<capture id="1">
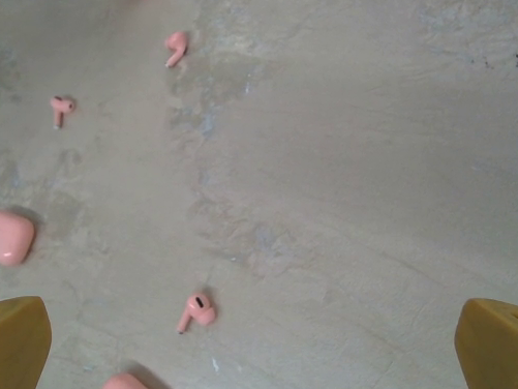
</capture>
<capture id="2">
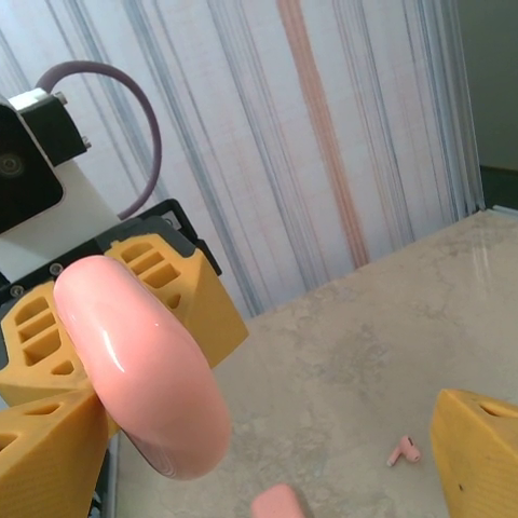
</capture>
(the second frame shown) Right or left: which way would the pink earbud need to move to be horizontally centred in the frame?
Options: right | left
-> left
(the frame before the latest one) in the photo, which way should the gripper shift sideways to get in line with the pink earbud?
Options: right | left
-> left
